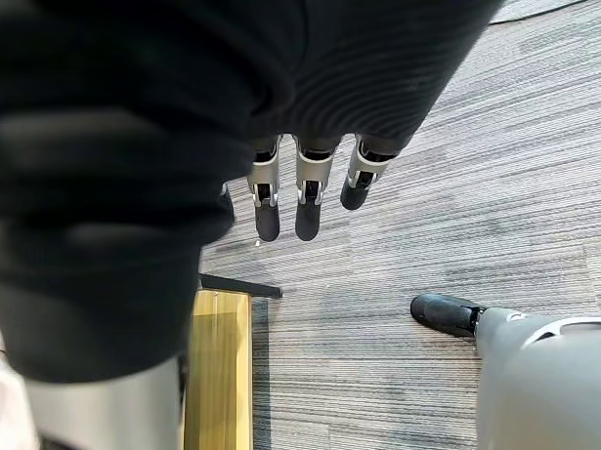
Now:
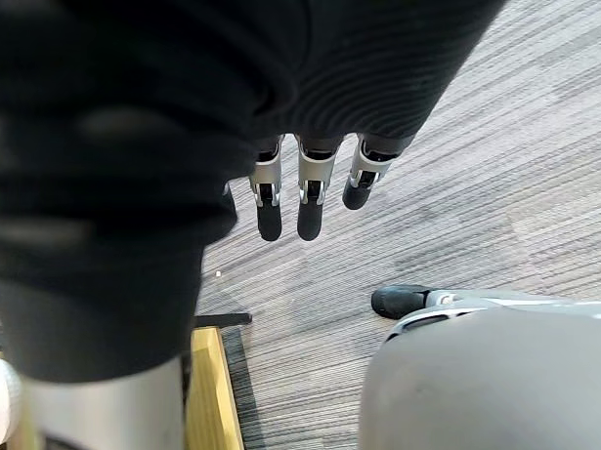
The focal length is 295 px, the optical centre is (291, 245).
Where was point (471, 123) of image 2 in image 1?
[566, 142]
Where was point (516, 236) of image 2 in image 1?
[587, 272]
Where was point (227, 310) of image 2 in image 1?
[259, 281]
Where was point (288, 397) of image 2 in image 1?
[303, 378]
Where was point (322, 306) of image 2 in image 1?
[357, 298]
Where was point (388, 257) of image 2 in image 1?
[440, 264]
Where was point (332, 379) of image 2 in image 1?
[351, 371]
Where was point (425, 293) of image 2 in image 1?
[474, 309]
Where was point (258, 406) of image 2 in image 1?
[271, 379]
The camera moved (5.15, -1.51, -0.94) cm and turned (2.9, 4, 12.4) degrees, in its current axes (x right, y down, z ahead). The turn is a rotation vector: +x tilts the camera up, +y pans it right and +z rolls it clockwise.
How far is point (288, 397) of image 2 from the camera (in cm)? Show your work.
Same point in image 1: (303, 378)
Lens distortion: small
Corrected for the turn = (303, 378) rotated by (-2.9, -4, -12.4) degrees = (313, 392)
Shift in x = 313 − 288 = 25 px
Pixels from centre = 313 − 291 = 22 px
Depth = (focal length × move right − pixels from centre × move ahead) / shift = (295 × 5.15 − 22 × (-0.94)) / 25 = (1519.25 − (-20.68)) / 25 = 1539.93 / 25 = 61.6 cm
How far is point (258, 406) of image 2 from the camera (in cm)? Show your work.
Same point in image 1: (271, 379)
Lens distortion: small
Corrected for the turn = (271, 379) rotated by (-2.9, -4, -12.4) degrees = (281, 401)
Shift in x = 281 − 258 = 23 px
Pixels from centre = 281 − 291 = -10 px
Depth = (focal length × move right − pixels from centre × move ahead) / shift = (295 × 5.15 − (-10) × (-0.94)) / 23 = (1519.25 − 9.4) / 23 = 1509.85 / 23 = 65.6 cm
